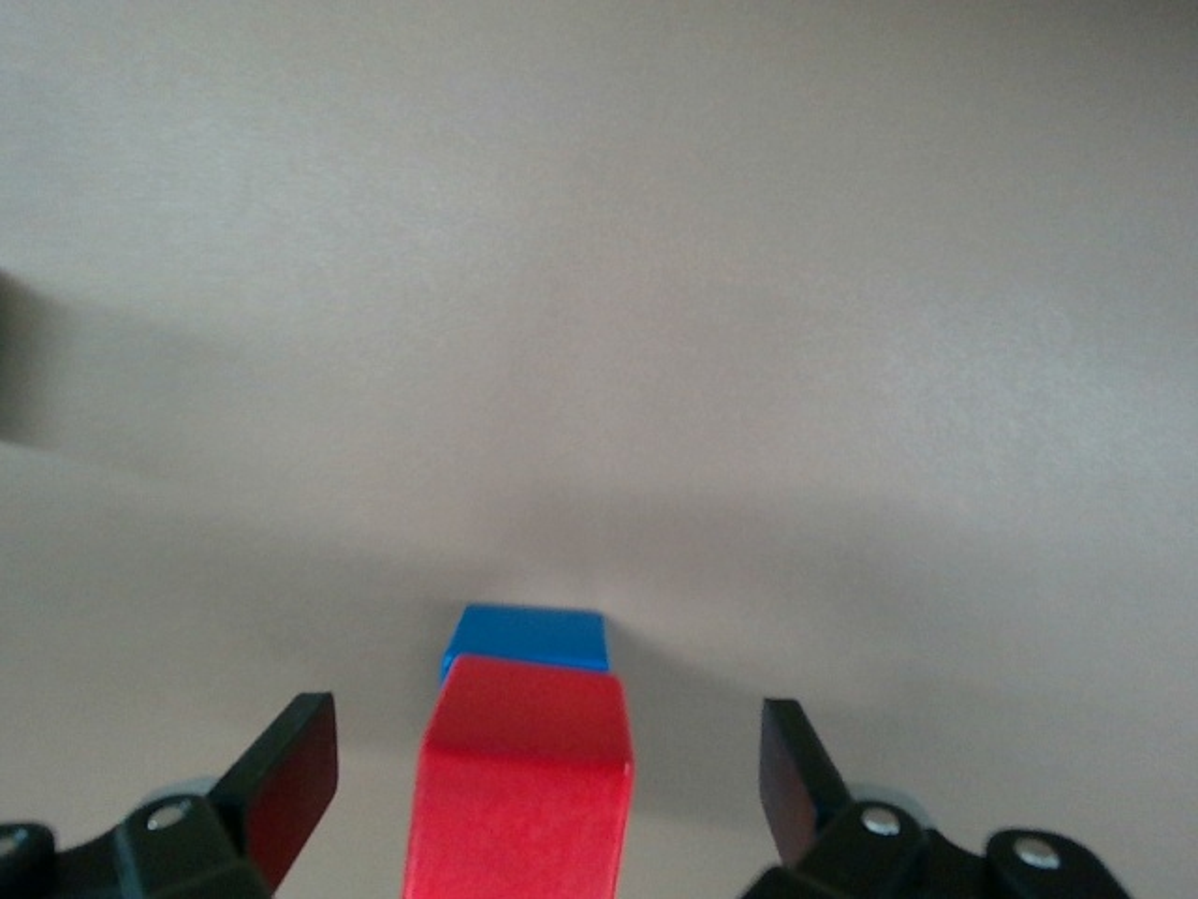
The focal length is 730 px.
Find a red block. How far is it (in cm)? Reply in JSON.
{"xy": [526, 753], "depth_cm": 16.5}
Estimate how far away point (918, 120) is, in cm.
24.6
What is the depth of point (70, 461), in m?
0.245
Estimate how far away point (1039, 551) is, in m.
0.266
